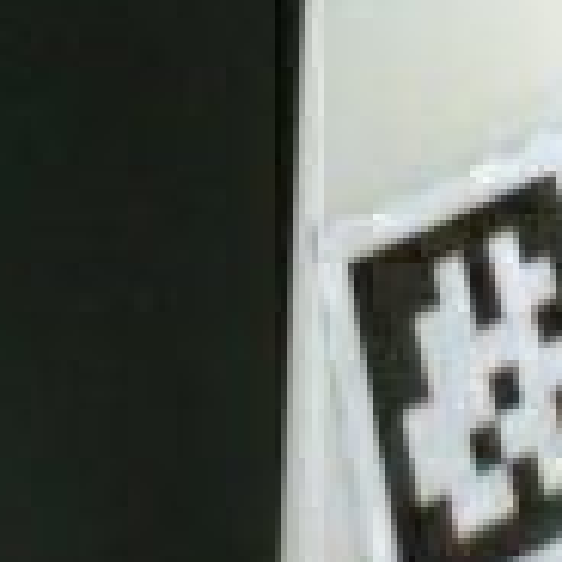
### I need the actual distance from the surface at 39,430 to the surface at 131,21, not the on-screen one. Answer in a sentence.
Going straight from the surface at 39,430 to the surface at 131,21 covers 0.062 metres.

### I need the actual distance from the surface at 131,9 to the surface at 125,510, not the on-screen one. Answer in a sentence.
Going straight from the surface at 131,9 to the surface at 125,510 covers 0.073 metres.

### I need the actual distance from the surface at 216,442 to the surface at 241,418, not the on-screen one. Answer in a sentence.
Going straight from the surface at 216,442 to the surface at 241,418 covers 0.007 metres.

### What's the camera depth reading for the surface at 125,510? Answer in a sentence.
The surface at 125,510 appears at a camera distance of 0.238 metres.

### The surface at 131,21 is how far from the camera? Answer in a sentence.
From the viewpoint of this photo, the surface at 131,21 is 0.257 metres away.

